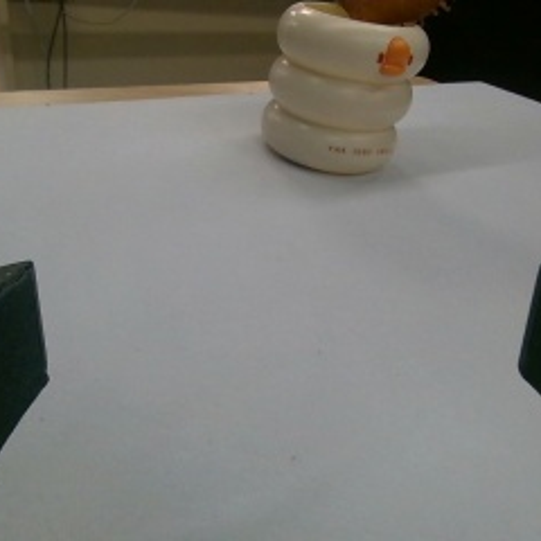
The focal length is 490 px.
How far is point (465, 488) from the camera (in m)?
0.162
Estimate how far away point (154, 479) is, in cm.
15.1
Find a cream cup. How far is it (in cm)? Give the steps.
Location: (350, 107)
Endpoints: (272, 85), (406, 111)
Apparent span = √((406 - 272)² + (111 - 85)²) = 136 px
Physical span ≈ 9.5 cm
Depth = focal length · physical span / apparent span = 490 · 9.5 / 136 = 34.2 cm
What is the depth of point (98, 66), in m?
1.513
